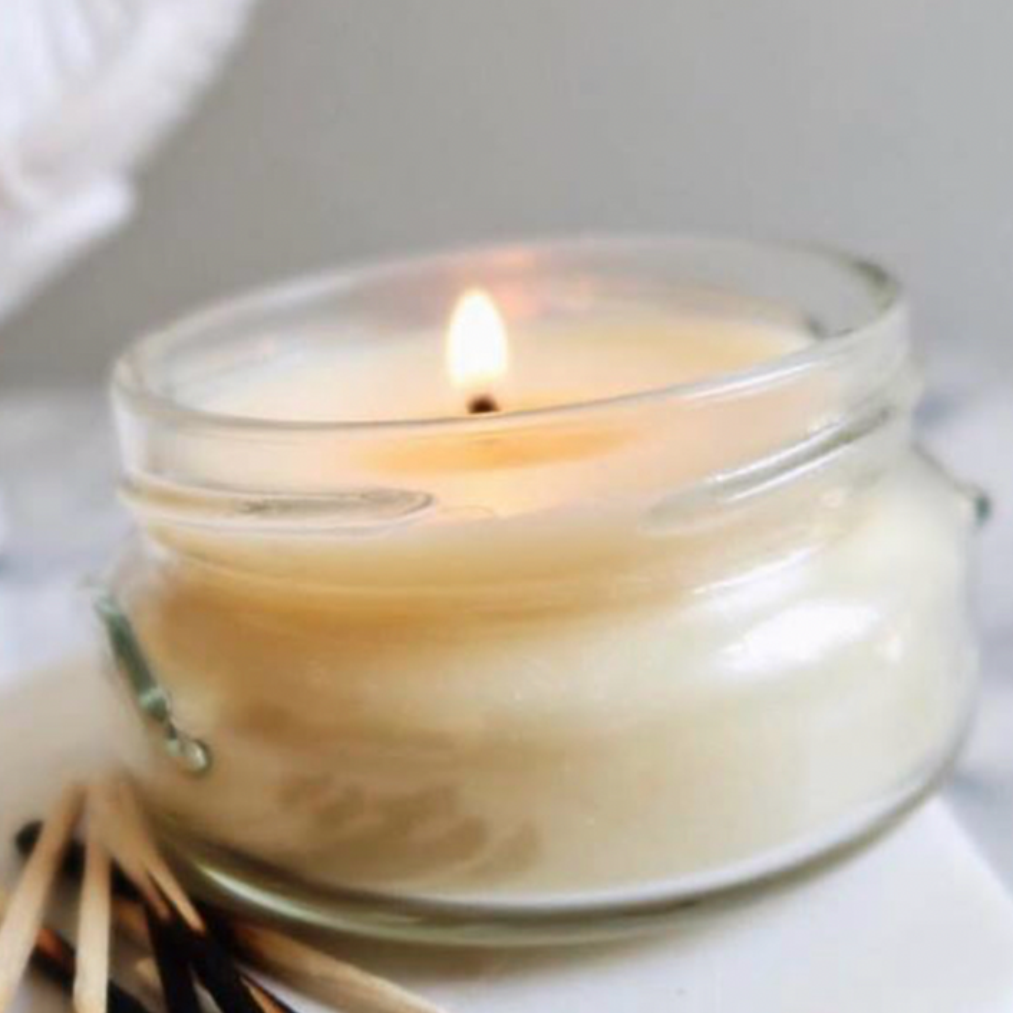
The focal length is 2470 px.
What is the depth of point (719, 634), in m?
0.221
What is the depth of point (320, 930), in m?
0.234
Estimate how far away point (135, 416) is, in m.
0.244
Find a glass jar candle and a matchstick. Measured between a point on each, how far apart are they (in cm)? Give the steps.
Glass jar candle: pixel (535, 586), depth: about 21.9 cm
Matchstick: pixel (312, 967), depth: about 22.6 cm
Difference in the image plane: about 4.1 cm
Depth difference = 22.6 - 21.9 = 0.7 cm
Straight-line distance = sqrt(difference in the image plane^2 + depth difference^2) = sqrt(4.1^2 + 0.7^2) = 4.2 cm
